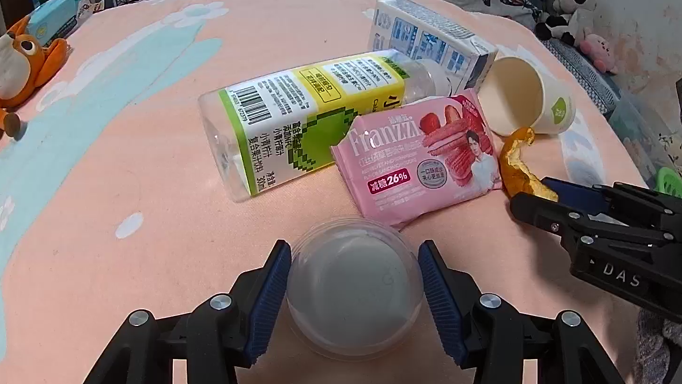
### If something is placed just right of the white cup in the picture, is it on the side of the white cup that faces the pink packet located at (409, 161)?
No.

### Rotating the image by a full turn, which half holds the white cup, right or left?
Right.

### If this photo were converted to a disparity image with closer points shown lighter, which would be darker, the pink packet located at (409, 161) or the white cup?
The white cup.

